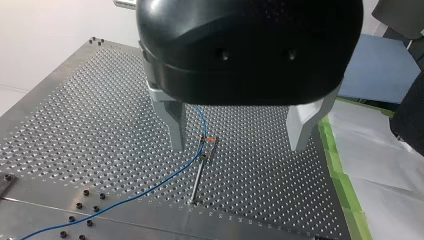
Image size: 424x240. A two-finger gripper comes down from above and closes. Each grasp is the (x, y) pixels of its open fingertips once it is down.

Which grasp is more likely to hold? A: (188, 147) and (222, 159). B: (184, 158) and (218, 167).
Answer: A

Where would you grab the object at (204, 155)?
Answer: [[192, 145], [219, 156]]

